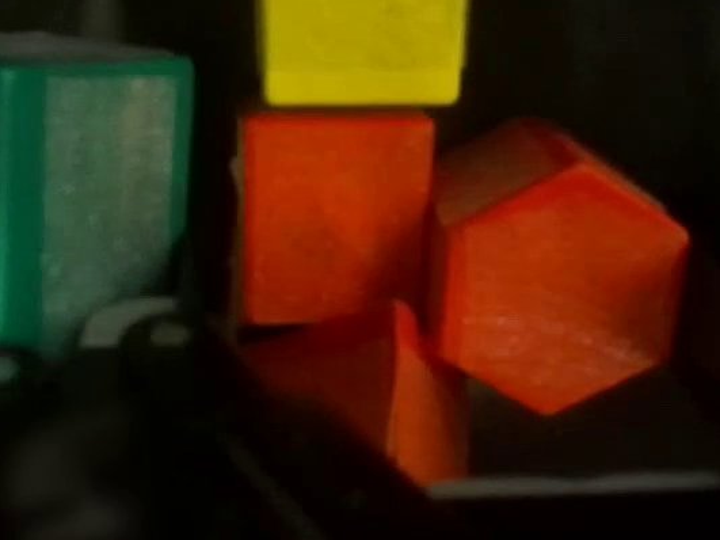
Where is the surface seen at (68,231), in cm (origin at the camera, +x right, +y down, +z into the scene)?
(-3.7, -0.5, 12.5)

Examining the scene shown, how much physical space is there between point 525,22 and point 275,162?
0.050m

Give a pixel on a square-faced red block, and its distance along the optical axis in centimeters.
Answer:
[336, 216], 14.6 centimeters

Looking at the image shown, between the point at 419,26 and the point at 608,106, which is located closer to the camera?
the point at 419,26

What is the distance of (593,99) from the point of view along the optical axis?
167 millimetres

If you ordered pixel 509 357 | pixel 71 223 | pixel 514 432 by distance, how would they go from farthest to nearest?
pixel 514 432 > pixel 509 357 > pixel 71 223

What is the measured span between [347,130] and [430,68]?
15 mm

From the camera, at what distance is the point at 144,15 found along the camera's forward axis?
6.21 inches

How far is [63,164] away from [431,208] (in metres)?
0.056

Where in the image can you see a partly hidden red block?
(343,365)

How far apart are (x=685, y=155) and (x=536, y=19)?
0.035 m

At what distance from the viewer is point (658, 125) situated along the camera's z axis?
168mm

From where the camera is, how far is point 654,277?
14.5cm

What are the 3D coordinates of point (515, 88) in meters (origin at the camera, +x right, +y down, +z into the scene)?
(0.026, -0.030, 0.165)

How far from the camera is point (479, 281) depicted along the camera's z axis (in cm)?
14.4

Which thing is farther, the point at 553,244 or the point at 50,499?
the point at 553,244

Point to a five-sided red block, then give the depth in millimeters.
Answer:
[560, 292], 145 millimeters

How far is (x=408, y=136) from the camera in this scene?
0.467 ft

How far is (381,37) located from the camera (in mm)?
133

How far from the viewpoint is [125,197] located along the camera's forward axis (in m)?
0.135
